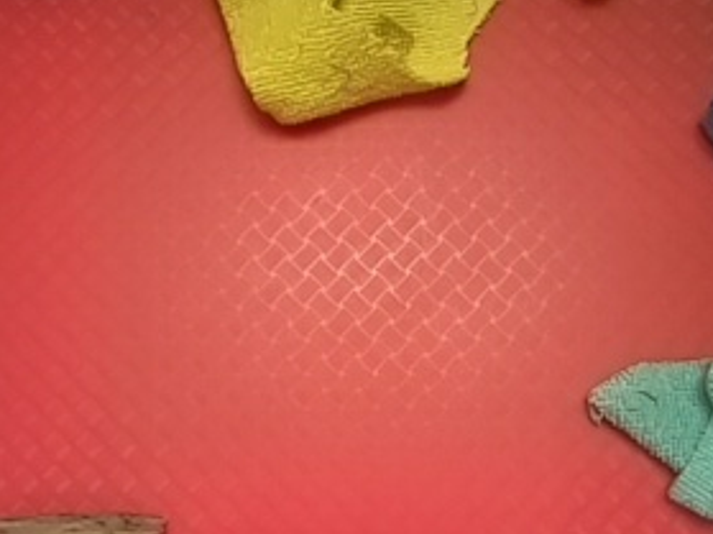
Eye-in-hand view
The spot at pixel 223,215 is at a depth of 0.31 meters.
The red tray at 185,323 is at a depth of 0.30 meters.
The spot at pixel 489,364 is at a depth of 0.30 meters.
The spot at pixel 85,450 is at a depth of 0.29 meters.
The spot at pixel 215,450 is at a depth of 0.29 meters.
